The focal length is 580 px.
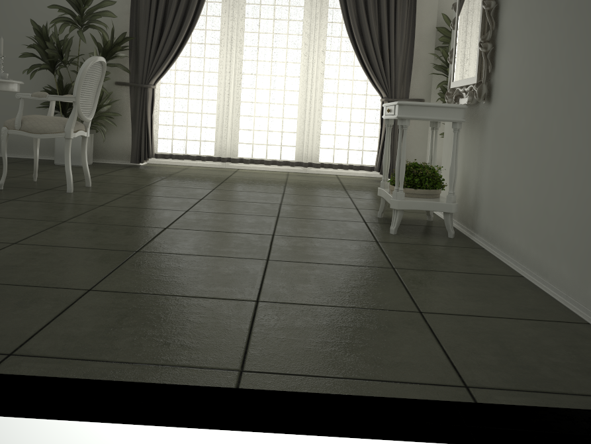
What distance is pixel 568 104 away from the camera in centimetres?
241

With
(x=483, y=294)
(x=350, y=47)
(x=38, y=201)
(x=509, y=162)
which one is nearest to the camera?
(x=483, y=294)

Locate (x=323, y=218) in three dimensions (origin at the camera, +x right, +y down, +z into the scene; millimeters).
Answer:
(188, -26, 3995)

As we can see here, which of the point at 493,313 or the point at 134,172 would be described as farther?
the point at 134,172

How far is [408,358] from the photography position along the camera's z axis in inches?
68.3

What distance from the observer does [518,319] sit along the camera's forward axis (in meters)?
2.15

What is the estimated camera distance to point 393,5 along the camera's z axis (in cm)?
632

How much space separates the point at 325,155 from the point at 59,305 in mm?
5095

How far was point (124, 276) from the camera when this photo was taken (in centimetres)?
235

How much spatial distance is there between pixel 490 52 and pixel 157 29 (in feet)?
13.9

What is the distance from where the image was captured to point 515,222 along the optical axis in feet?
9.70

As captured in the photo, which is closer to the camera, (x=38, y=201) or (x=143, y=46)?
(x=38, y=201)

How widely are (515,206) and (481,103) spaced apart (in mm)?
881

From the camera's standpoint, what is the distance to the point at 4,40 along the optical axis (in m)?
6.68

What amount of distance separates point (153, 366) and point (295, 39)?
5.64 m

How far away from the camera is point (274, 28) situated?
6546 millimetres

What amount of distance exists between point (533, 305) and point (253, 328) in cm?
114

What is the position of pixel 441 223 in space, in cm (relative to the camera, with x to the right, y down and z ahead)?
(100, 1, 408)

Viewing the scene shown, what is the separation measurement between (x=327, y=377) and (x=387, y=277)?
1079 mm

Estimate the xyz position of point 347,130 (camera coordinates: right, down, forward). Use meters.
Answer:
(0.61, -1.07, 6.75)

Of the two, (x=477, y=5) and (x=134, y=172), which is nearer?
(x=477, y=5)

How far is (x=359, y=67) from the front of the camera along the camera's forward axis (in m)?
6.61

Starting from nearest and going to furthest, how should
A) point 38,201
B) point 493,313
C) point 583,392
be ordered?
point 583,392 → point 493,313 → point 38,201
